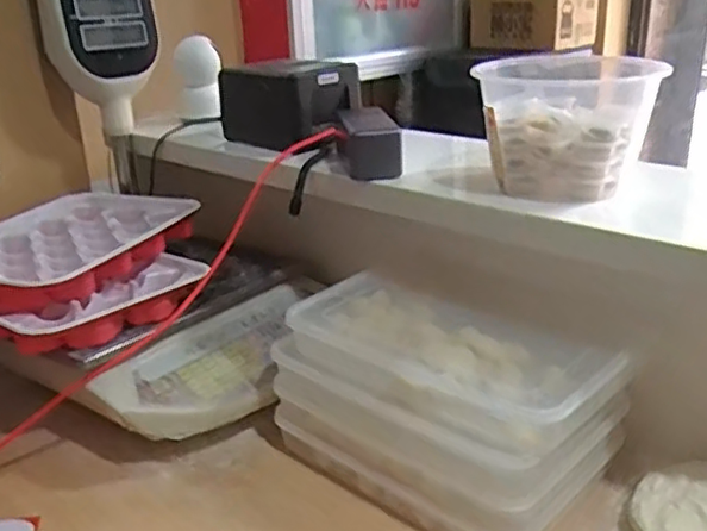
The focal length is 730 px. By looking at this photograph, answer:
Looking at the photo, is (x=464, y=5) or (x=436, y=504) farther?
(x=464, y=5)

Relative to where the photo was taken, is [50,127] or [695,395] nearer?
[695,395]

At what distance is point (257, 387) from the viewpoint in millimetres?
766

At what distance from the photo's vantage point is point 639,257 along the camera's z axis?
655mm

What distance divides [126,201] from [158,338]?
279 mm

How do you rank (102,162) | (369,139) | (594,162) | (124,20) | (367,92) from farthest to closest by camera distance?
(367,92) > (102,162) > (124,20) > (369,139) > (594,162)

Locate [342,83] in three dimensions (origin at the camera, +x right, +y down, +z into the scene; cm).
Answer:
(-1.3, -21.5, 86.2)

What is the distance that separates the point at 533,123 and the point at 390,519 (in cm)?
36.7

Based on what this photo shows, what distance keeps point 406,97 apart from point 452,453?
5.242 feet

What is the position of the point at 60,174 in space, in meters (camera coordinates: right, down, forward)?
(-0.418, -0.130, 1.036)

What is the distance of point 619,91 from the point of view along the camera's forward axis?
1.966 ft

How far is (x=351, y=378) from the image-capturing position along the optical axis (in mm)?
669

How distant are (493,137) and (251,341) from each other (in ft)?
1.135

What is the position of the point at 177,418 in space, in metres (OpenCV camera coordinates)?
(-0.173, 0.150, 0.715)

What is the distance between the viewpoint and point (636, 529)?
0.614 metres

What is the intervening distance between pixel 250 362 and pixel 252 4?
1174 mm

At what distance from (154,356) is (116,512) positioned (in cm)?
15.6

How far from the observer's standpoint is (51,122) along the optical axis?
1018 mm

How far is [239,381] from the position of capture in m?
0.770

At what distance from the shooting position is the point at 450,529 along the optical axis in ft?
2.016

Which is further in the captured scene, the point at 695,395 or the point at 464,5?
the point at 464,5

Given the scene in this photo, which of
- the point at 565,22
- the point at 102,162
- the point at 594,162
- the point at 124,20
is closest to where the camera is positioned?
the point at 594,162

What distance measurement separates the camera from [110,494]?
691 mm
